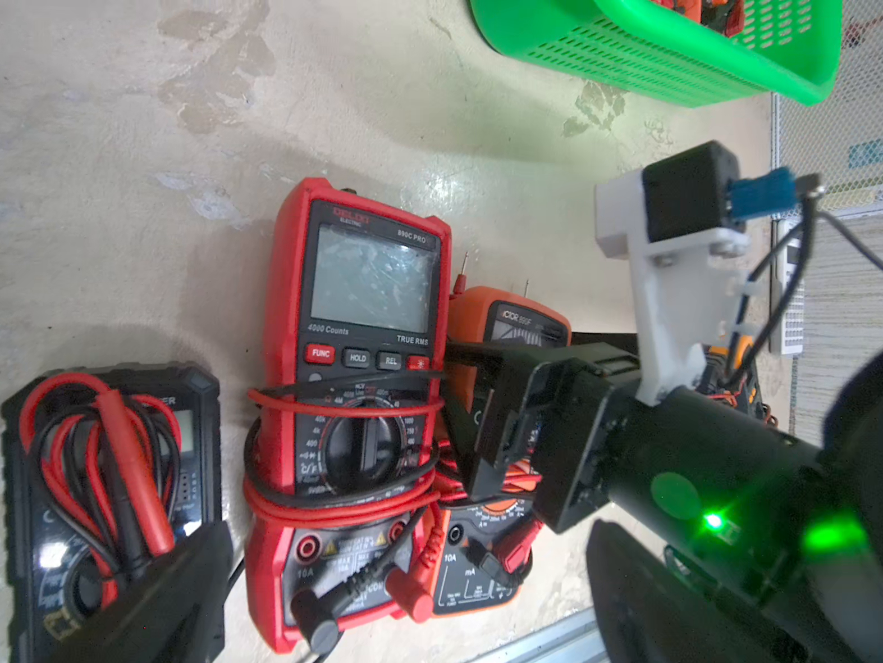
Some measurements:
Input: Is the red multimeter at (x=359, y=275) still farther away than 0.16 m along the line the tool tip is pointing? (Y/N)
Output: N
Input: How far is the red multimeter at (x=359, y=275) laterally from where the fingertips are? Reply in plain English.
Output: Taken left-right from the claw, the red multimeter at (x=359, y=275) is located 0.022 m to the left.
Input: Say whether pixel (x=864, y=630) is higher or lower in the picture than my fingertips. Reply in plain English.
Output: In the picture, pixel (x=864, y=630) appears lower than the fingertips.
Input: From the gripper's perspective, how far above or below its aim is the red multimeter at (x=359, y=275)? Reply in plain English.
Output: The gripper's vertical error to the red multimeter at (x=359, y=275), expressed in its own frame, is 0.034 m up.
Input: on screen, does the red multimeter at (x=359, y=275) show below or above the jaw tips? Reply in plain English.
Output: The red multimeter at (x=359, y=275) appears above the jaw tips in the image.
